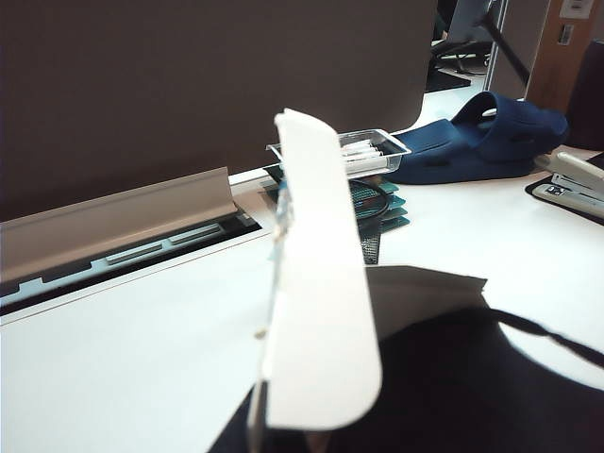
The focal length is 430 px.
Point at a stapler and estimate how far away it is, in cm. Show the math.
Position in the image: (576, 188)
Edge pixels: (563, 206), (578, 158)
Size in pixels = √((578 - 563)² + (206 - 158)²) = 50 px
True size ≈ 6.8 cm
Depth = focal length · true size / size in pixels = 430 · 6.8 / 50 = 58.5 cm
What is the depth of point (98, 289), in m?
0.472
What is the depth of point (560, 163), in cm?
59.7
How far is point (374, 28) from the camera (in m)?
0.674
